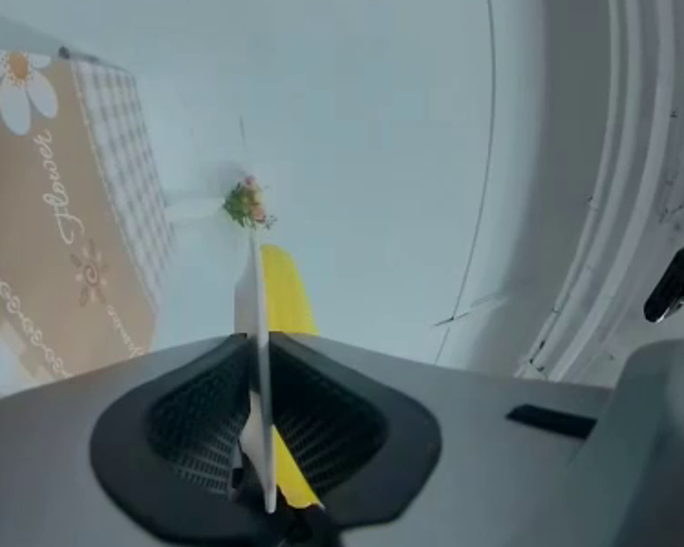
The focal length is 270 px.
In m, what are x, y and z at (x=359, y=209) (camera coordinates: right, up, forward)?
(0.073, 0.245, 1.083)

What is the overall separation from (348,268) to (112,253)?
949mm

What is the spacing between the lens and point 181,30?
491 mm

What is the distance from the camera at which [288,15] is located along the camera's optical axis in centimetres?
59.0

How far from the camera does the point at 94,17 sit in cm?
34.5

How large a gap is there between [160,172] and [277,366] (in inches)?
34.67

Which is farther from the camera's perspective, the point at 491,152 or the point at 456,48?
the point at 491,152

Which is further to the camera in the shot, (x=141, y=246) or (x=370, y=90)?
(x=370, y=90)

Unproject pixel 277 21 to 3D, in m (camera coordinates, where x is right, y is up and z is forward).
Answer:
(-0.143, 0.736, 0.588)

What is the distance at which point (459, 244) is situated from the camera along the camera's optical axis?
4.765 feet

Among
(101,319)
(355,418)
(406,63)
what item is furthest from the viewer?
(406,63)

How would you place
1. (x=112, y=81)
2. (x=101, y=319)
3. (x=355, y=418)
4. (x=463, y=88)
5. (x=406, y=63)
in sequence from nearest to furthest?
(x=355, y=418) < (x=101, y=319) < (x=112, y=81) < (x=406, y=63) < (x=463, y=88)

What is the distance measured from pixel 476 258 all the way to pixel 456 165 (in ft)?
2.03

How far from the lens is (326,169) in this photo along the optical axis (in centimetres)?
93.2

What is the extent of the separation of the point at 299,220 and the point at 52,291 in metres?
0.84

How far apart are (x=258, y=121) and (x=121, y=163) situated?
455 mm

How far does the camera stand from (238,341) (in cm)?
10.2

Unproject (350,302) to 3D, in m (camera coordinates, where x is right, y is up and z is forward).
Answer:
(0.040, -0.138, 1.370)

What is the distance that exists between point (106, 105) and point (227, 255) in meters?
0.68

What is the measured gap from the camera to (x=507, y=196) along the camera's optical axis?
142.7 centimetres

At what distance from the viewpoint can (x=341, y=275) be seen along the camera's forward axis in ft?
4.08

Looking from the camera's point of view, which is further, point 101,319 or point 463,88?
point 463,88

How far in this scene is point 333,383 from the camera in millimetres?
84
